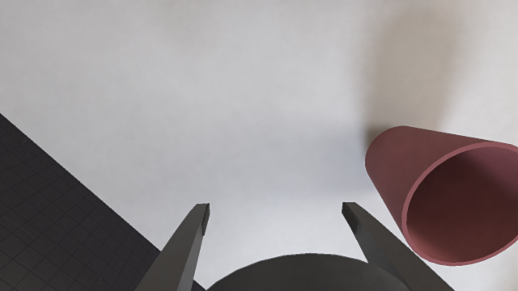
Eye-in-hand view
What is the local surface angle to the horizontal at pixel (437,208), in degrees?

81

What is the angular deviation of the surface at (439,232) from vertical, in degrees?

9

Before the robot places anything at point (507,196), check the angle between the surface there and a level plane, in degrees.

81

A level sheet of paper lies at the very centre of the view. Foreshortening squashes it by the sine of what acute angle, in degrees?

71

